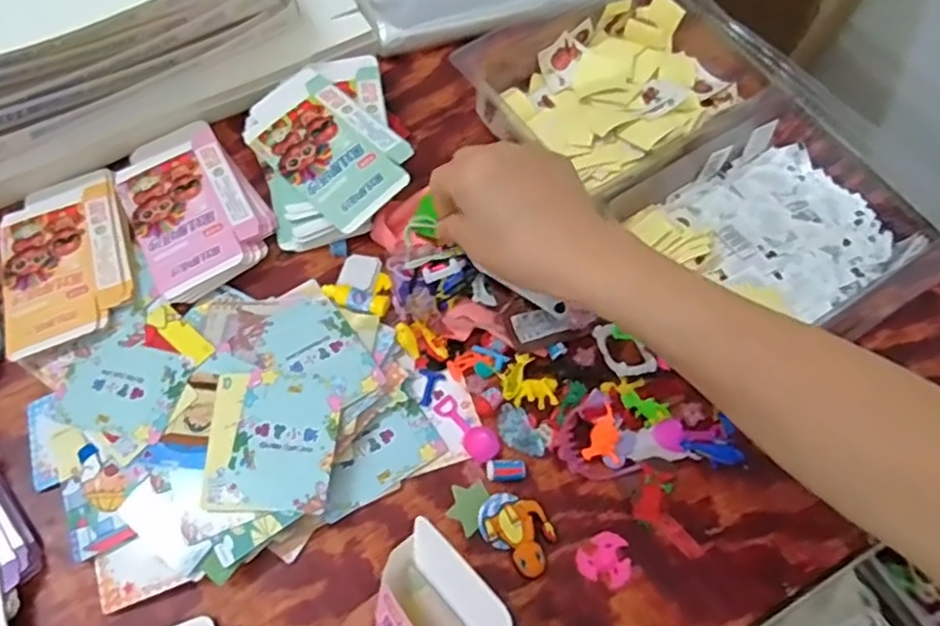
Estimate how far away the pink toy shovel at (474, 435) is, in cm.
43.0
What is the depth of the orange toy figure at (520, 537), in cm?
39.8
